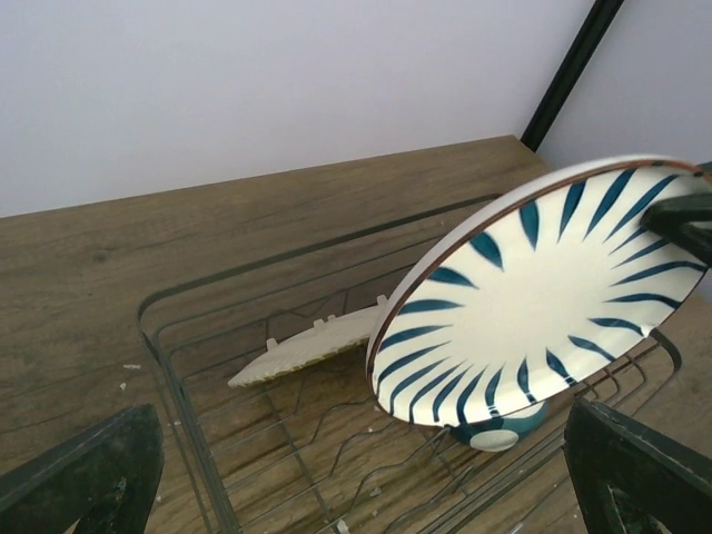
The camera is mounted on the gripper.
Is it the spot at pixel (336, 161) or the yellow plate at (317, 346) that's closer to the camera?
the yellow plate at (317, 346)
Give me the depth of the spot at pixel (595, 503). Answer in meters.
approximately 0.083 m
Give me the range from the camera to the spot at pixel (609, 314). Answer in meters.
approximately 0.270 m
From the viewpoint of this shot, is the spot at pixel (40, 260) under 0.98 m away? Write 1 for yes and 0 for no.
1
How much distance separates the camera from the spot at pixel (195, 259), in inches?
approximately 19.5 in
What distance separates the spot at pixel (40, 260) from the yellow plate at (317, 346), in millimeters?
approximately 352 mm
